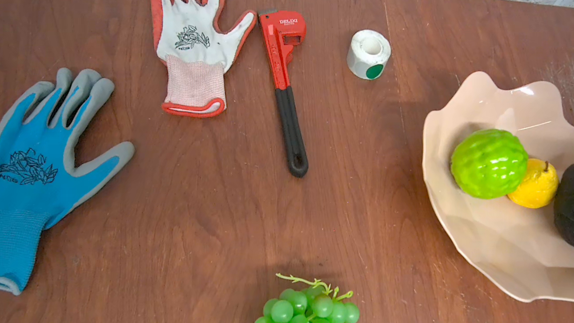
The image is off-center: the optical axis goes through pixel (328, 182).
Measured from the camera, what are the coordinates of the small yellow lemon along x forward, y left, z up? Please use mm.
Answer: 343, -241, 1
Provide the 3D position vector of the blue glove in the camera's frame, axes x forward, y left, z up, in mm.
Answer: 288, 285, 9
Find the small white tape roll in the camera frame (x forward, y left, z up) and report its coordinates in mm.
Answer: 400, -63, 181
